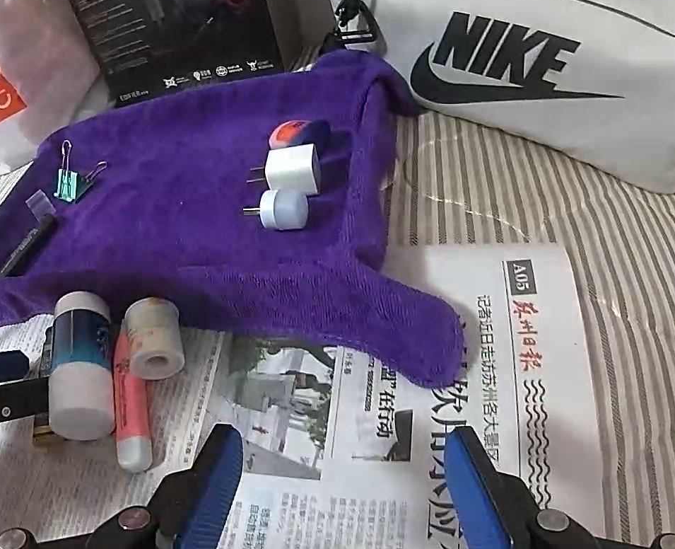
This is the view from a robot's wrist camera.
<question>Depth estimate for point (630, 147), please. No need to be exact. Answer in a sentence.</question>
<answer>Point (630, 147) sits 22 cm from the camera.</answer>
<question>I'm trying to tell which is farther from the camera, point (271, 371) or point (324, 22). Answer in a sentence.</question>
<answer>Between point (271, 371) and point (324, 22), the more distant from the lens is point (324, 22).</answer>
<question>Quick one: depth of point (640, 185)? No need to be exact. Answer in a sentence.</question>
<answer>Seen from the camera, point (640, 185) lies at a depth of 24 cm.</answer>
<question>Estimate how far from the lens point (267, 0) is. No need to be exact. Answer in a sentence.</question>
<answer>The camera depth at point (267, 0) is 35 cm.</answer>
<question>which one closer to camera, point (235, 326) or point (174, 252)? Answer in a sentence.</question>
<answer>Measured from the camera, the closer of point (235, 326) and point (174, 252) is point (235, 326).</answer>
